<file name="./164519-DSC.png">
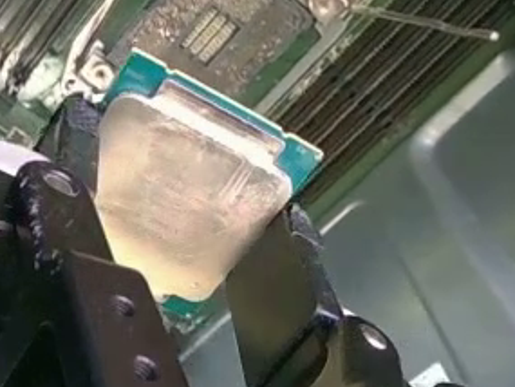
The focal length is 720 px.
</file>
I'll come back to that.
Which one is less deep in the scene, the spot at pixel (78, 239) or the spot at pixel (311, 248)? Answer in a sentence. Of the spot at pixel (78, 239) and the spot at pixel (311, 248), the lower depth value goes to the spot at pixel (78, 239).
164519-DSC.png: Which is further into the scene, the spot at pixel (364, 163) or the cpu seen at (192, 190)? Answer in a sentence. Checking the spot at pixel (364, 163) against the cpu seen at (192, 190), the farther from the camera turns out to be the spot at pixel (364, 163).
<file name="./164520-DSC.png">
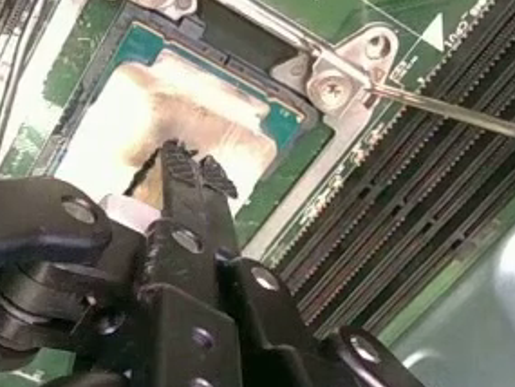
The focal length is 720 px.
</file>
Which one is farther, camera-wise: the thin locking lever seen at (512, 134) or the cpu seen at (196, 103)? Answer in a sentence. Depth comparison of the thin locking lever seen at (512, 134) and the cpu seen at (196, 103): the farther is the cpu.
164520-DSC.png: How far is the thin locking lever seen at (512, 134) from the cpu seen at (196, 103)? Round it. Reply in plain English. Straight-line distance, the thin locking lever seen at (512, 134) to the cpu seen at (196, 103): 0.07 metres.
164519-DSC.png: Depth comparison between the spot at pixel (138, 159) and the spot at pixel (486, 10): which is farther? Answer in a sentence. Of the spot at pixel (138, 159) and the spot at pixel (486, 10), the one farther from the camera is the spot at pixel (486, 10).
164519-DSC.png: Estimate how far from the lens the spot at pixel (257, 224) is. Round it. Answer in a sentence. Relative to the camera, the spot at pixel (257, 224) sits at a depth of 0.15 metres.
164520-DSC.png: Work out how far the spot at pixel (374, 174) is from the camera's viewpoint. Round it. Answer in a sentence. The spot at pixel (374, 174) sits 0.19 metres from the camera.
